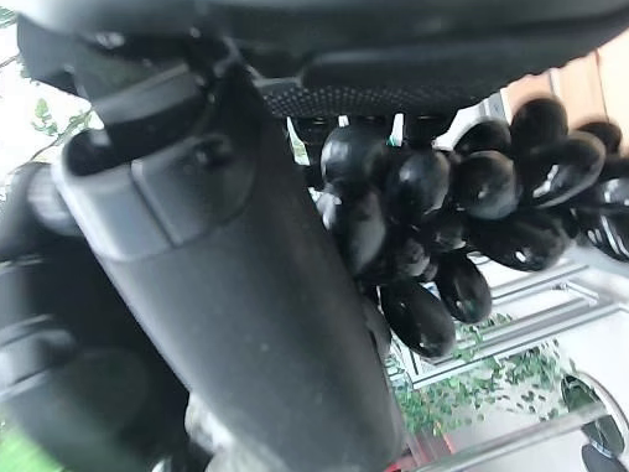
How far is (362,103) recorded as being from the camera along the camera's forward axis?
7.7cm

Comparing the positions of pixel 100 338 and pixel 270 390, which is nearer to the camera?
pixel 270 390

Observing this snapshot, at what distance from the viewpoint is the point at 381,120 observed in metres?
0.103

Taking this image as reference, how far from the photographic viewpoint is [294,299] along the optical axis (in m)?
0.066

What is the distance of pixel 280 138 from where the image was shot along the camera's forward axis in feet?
0.206

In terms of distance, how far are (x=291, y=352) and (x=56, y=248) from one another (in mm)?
64

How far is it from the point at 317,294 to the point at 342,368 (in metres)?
0.018

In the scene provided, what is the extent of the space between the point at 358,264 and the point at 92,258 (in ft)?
0.223

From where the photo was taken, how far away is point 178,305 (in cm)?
6.0

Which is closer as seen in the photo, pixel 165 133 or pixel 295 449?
pixel 165 133

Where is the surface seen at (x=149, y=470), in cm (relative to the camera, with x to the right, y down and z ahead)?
(-4.8, 6.7, 10.9)

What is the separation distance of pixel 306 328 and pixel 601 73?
1.827 ft

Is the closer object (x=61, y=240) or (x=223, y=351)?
(x=223, y=351)

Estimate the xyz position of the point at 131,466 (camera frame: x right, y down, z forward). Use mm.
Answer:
(-52, 65, 107)

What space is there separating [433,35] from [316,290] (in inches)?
1.76

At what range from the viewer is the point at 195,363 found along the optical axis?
66 mm

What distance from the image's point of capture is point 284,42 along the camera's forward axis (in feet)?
0.169

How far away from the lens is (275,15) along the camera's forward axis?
47mm

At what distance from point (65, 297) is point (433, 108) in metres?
0.097

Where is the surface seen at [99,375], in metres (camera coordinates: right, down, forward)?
(-0.057, 0.037, 0.099)

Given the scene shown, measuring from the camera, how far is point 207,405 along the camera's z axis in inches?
2.86
